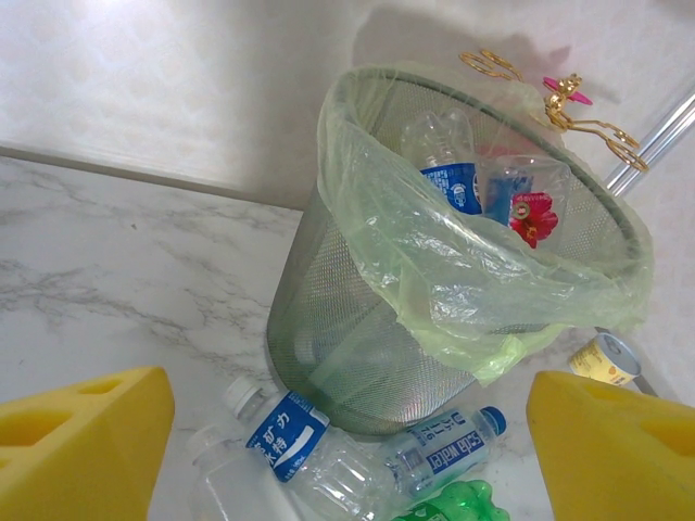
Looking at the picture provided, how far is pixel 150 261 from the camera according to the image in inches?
19.13

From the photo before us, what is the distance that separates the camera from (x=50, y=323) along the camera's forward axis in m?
0.390

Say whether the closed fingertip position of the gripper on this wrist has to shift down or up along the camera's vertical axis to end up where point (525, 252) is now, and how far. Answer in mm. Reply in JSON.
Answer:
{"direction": "up", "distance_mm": 33}

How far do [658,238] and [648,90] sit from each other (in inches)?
9.97

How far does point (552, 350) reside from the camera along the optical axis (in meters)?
0.668

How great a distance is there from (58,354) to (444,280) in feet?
1.142

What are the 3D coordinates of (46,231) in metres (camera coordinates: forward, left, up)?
(0.458, 0.327, 0.029)

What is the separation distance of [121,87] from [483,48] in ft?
1.523

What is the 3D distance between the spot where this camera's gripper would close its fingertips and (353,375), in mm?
266

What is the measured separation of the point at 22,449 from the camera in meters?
0.061

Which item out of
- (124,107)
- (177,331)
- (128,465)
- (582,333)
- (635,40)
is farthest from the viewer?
(582,333)

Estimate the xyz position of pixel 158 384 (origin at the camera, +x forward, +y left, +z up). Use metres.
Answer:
(0.089, 0.040, -0.027)

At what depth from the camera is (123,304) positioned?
1.421 feet

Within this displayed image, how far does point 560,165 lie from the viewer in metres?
0.384

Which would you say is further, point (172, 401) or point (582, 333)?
point (582, 333)

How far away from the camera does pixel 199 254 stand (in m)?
0.522

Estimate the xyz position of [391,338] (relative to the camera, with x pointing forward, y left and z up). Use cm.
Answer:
(30.6, -3.3, -5.7)

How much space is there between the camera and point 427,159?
35.1 cm

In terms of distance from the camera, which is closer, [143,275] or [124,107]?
[143,275]

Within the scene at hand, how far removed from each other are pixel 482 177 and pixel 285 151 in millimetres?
344

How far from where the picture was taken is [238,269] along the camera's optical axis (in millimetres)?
530

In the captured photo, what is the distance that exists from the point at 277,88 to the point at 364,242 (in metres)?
0.367

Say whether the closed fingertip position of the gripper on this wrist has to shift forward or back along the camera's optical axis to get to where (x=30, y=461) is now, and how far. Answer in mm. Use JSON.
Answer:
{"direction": "back", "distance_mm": 38}

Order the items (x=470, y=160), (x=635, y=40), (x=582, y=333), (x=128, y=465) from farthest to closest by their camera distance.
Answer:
(x=582, y=333) > (x=635, y=40) > (x=470, y=160) > (x=128, y=465)

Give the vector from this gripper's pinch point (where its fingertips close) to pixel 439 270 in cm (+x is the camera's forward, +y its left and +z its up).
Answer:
(13.7, -5.0, 2.3)

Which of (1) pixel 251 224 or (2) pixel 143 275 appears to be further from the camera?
(1) pixel 251 224

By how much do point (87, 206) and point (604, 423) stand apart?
568 millimetres
